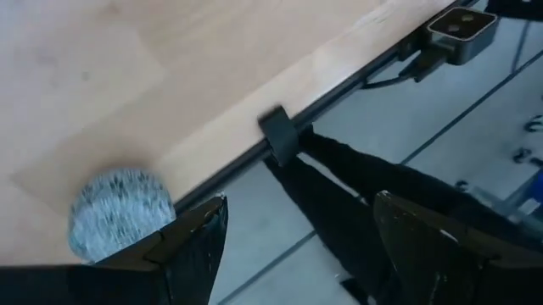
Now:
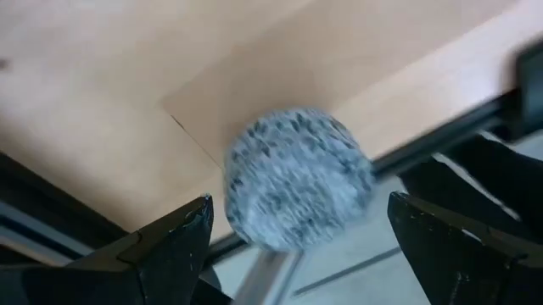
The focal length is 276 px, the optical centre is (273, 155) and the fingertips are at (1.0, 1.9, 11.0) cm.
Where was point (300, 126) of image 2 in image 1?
[115, 183]
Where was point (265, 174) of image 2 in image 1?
[91, 219]
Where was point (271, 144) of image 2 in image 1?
[93, 200]
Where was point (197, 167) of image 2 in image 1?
[46, 220]
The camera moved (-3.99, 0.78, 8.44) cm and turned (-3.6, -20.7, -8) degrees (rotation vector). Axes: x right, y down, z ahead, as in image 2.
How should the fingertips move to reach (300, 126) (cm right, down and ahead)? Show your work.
Match in image 1: (115, 183)
Lens distortion: small
With the camera's turn undone = (115, 183) rotated by (3.6, 20.7, 8) degrees = (228, 150)
Disparity in x = 228 − 300 = -72 px
Pixels from centre = 228 − 273 = -45 px
Depth = (focal length × move right − pixels from centre × move ahead) / disparity = (276 × (-3.99) − (-45) × 8.44) / (-72) = (-1101.24 − (-379.8)) / (-72) = -721.44 / (-72) = 10.0 cm
Right of the camera = (x − centre x) × depth / focal length = (300 − 273) × 10.0 / 276 = 1.0 cm
Down from the camera = (y − centre y) × depth / focal length = (126 − 155) × 10.0 / 276 = -1.1 cm
Offset = (right, down, depth) − fingertips = (1.0, -1.1, 10.0) − (1.0, 1.9, 11.0) = (0.0, -3.0, -1.0) cm
Is that point where the fingertips would close? no
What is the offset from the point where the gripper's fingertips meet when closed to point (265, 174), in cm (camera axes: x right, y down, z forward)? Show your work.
Match in image 1: (91, 219)
Lens distortion: small
With the camera's turn undone = (91, 219) rotated by (3.6, 20.7, 8) degrees = (207, 177)
Disparity in x = 207 − 265 = -58 px
Pixels from centre = 207 − 273 = -66 px
Depth = (focal length × move right − pixels from centre × move ahead) / disparity = (276 × (-3.99) − (-66) × 8.44) / (-58) = (-1101.24 − (-557.04)) / (-58) = -544.2 / (-58) = 9.4 cm
Right of the camera = (x − centre x) × depth / focal length = (265 − 273) × 9.4 / 276 = -0.3 cm
Down from the camera = (y − centre y) × depth / focal length = (174 − 155) × 9.4 / 276 = 0.6 cm
Offset = (right, down, depth) − fingertips = (-0.3, 0.6, 9.4) − (1.0, 1.9, 11.0) = (-1.3, -1.3, -1.6) cm
Is that point where the fingertips would close? maybe
